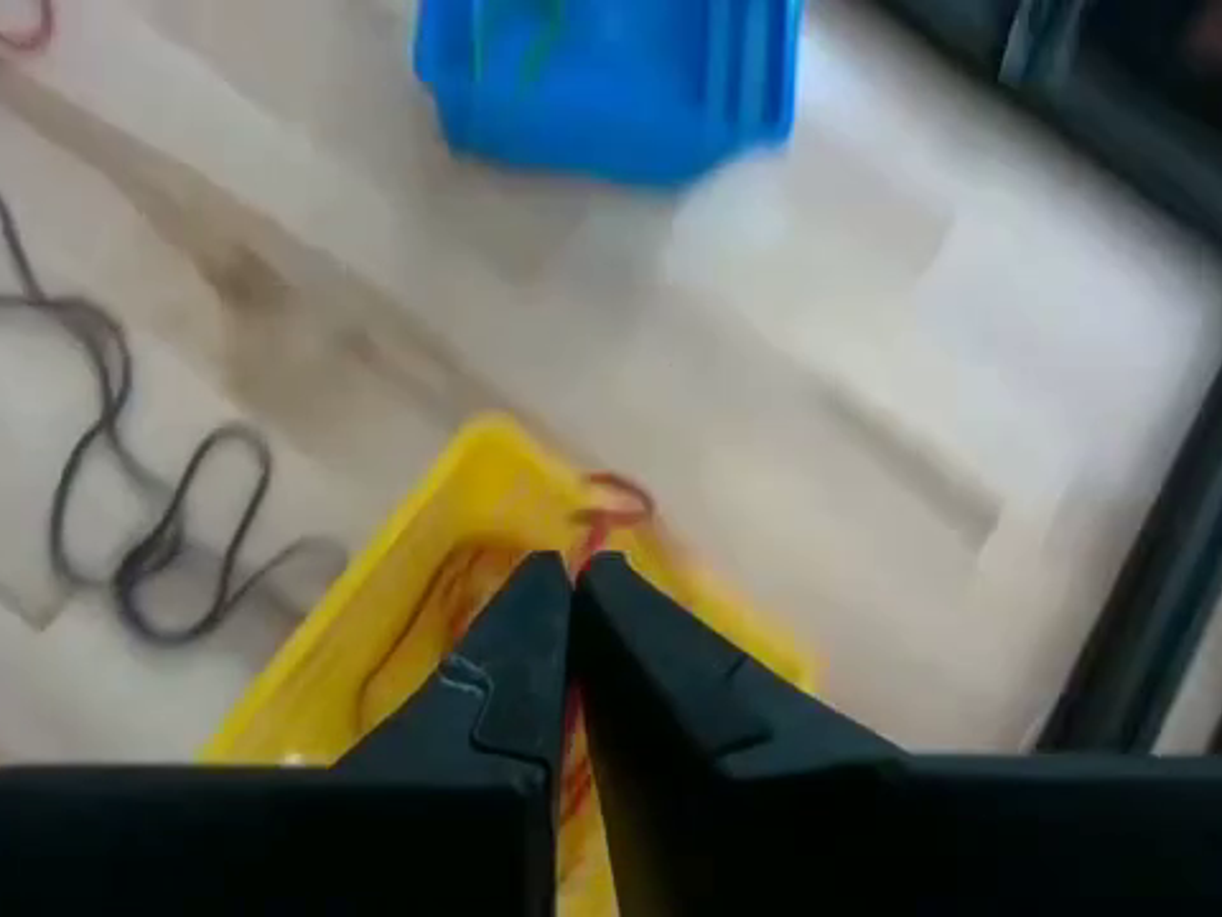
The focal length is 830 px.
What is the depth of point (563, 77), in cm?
30.0
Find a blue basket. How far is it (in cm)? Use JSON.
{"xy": [551, 67], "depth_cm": 30.0}
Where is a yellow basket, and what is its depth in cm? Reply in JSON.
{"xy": [500, 492], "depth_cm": 23.4}
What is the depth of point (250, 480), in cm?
25.9
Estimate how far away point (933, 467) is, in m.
0.291
